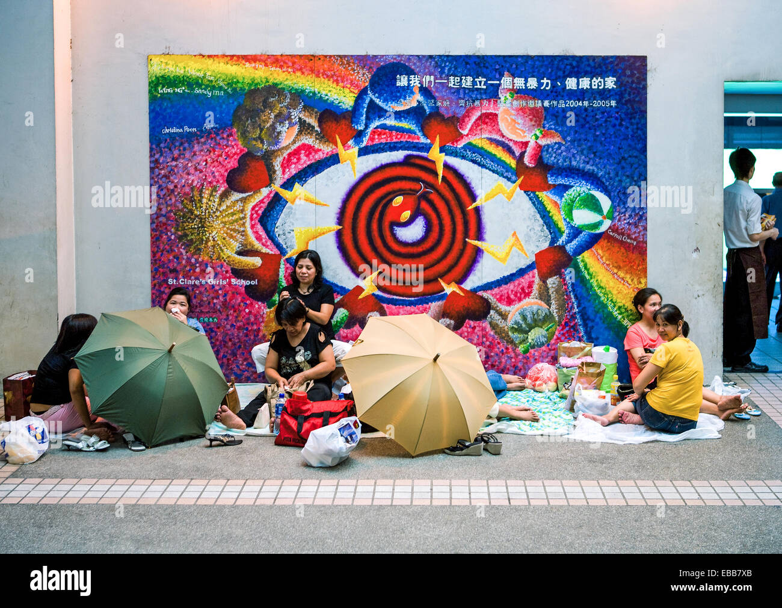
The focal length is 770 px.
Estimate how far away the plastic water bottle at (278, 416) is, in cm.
630.5
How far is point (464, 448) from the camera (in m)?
5.688
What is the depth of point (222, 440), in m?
5.977
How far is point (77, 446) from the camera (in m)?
5.773
